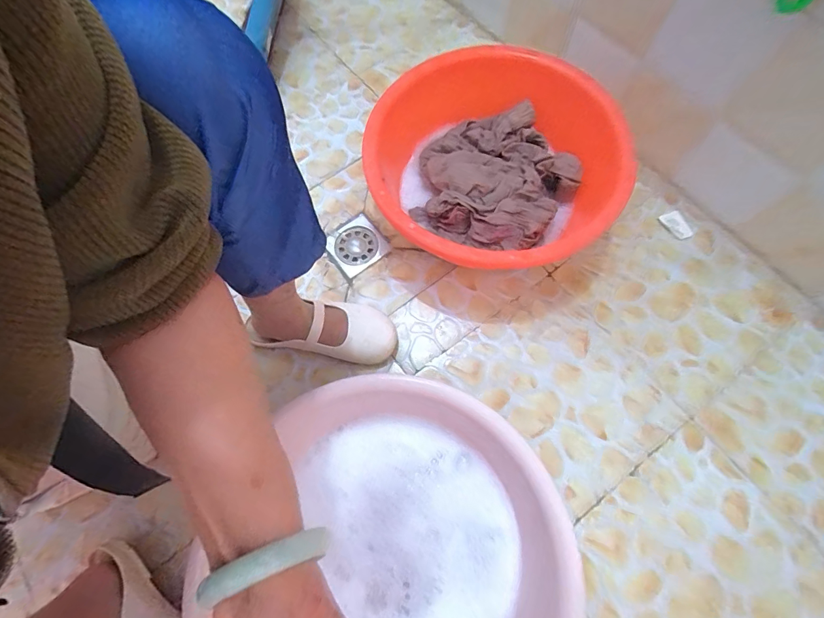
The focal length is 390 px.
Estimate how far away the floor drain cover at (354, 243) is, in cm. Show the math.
Opposite edges: (332, 262), (376, 228)
Real span ≈ 10.2 cm
Span in pixels = √((376 - 332)² + (262 - 228)²) = 56 px
Distance = focal length × real span / span in pixels = 390 × 10.2 / 56 = 71.0 cm
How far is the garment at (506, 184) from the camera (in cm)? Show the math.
Opposite edges: (418, 174), (582, 174)
Real span ≈ 29.3 cm
Span in pixels = 582 - 418 = 164 px
Distance = focal length × real span / span in pixels = 390 × 29.3 / 164 = 69.7 cm
